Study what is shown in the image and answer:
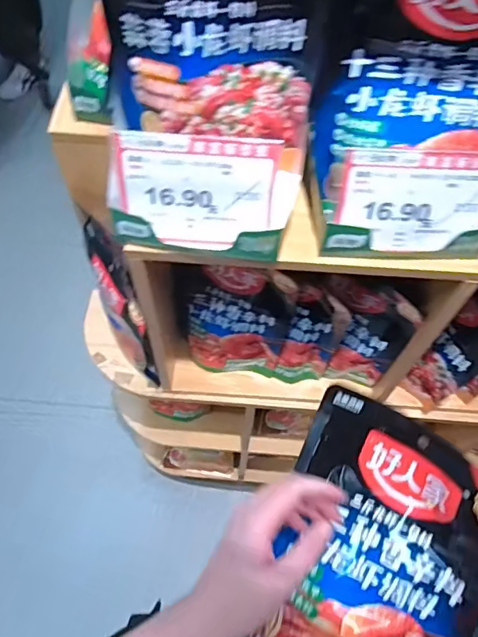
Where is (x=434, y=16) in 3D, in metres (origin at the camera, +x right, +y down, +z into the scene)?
(0.138, -0.214, 0.346)

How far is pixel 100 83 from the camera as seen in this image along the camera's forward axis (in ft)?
2.001

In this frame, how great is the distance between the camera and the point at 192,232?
480 millimetres

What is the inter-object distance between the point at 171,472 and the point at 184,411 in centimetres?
34.6

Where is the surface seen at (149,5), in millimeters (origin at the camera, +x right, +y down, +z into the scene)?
(-72, -250, 392)

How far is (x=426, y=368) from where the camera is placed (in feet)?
2.430

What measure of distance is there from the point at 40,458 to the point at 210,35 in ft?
5.246

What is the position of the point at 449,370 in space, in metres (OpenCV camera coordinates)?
(0.301, 0.074, 0.700)

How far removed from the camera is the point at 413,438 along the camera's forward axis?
410 millimetres

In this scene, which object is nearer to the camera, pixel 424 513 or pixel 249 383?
pixel 424 513

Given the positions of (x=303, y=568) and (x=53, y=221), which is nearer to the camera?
(x=303, y=568)

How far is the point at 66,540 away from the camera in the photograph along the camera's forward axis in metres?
1.610

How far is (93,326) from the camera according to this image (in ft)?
2.879

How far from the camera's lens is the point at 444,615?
393 mm

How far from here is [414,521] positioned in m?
0.412

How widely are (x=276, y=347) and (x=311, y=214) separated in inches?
11.45

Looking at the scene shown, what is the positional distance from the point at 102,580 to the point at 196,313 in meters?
1.240

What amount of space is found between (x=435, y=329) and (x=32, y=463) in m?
1.507

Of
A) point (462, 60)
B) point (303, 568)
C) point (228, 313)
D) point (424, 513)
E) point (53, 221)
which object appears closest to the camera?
point (303, 568)

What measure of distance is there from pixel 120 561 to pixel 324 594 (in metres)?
1.382

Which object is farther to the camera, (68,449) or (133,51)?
(68,449)

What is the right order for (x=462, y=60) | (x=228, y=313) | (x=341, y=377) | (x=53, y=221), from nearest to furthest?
(x=462, y=60) < (x=228, y=313) < (x=341, y=377) < (x=53, y=221)

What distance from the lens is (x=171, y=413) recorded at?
1081 mm
